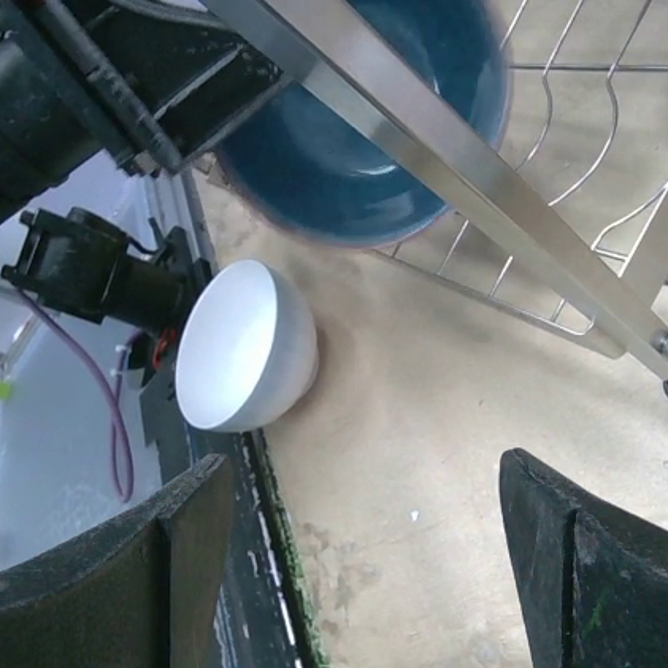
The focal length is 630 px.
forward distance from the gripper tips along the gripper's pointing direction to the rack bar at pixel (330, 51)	1.0 in
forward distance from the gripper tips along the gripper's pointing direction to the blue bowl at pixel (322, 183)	7.2 in
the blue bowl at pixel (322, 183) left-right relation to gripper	left
